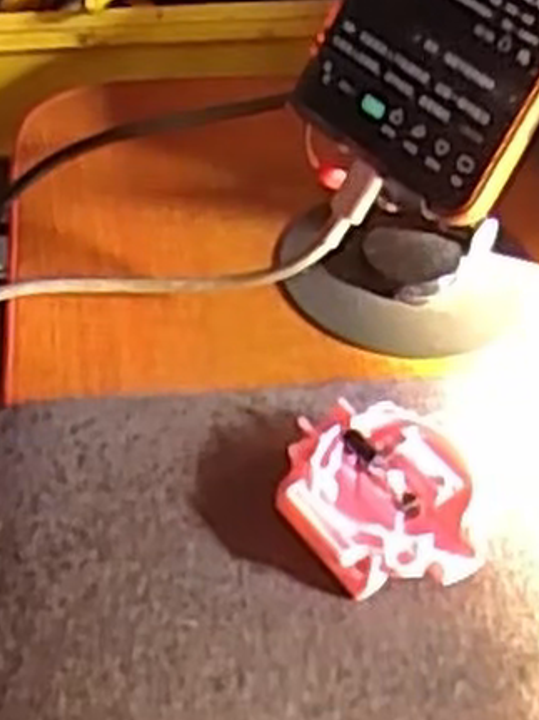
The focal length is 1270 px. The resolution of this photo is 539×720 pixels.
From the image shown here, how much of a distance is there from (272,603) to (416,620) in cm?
3.4

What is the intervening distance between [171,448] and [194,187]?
12.8 cm

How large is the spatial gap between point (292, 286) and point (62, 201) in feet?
0.305

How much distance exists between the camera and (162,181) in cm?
44.8

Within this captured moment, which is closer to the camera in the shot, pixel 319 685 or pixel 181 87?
pixel 319 685

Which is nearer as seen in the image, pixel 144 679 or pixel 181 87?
pixel 144 679

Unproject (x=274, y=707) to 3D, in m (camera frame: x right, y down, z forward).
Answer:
(0.001, 0.076, 0.298)

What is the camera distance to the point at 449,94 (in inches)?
13.67

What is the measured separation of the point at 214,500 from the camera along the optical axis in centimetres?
33.7

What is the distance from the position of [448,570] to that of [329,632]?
0.106 feet

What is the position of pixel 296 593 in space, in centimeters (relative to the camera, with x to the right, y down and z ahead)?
(0.6, 5.5, 32.0)

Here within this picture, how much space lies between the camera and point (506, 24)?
33.5 cm

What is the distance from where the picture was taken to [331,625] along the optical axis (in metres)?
0.314

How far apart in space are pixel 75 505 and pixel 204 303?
0.286 feet

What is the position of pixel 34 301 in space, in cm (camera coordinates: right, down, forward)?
(-7.4, -1.8, 39.7)

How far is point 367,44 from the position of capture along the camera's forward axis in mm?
366

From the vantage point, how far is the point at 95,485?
1.107ft

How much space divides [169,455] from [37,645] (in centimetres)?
6.4

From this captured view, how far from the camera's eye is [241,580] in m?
0.321

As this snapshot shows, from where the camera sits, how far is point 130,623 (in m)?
0.310
